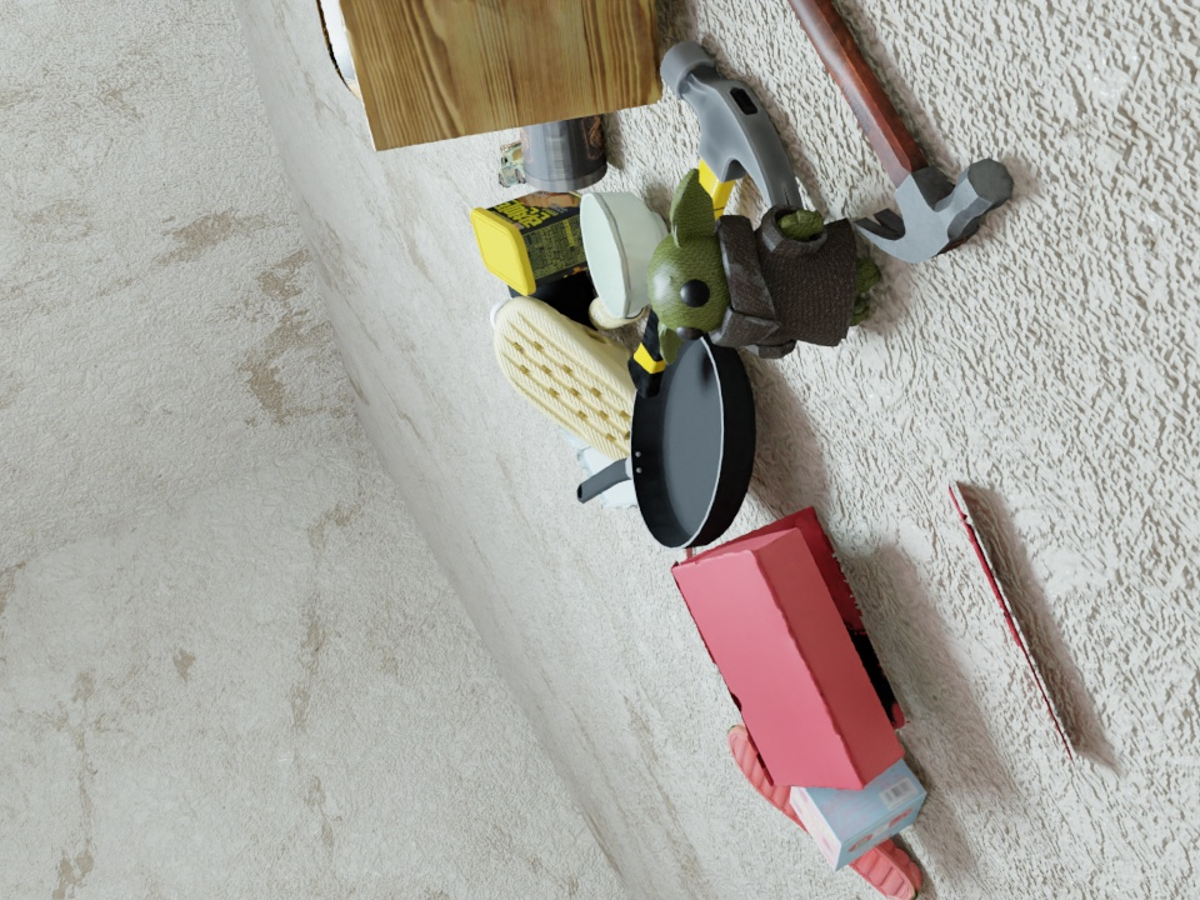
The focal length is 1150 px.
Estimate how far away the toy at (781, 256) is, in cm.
77.8
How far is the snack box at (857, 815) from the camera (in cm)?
104.4
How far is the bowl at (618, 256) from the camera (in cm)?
104.3
